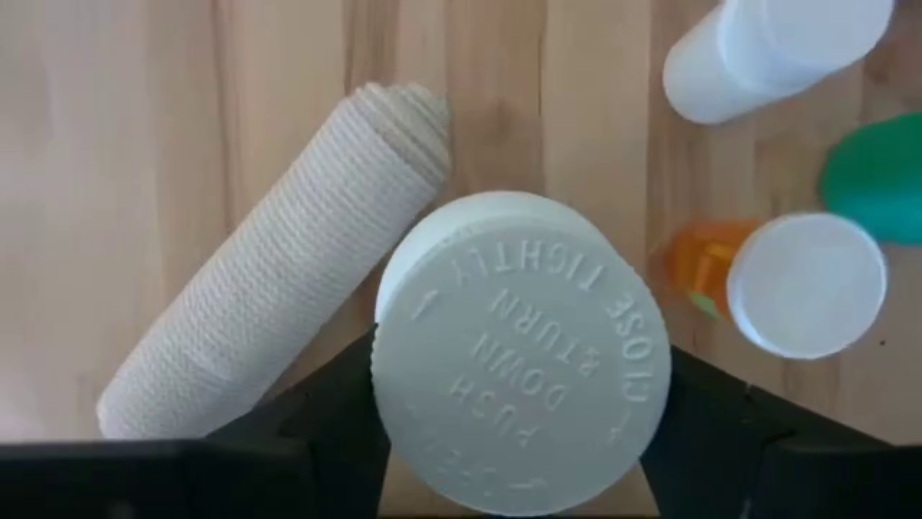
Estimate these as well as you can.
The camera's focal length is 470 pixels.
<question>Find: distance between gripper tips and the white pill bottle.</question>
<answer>1.3 in</answer>
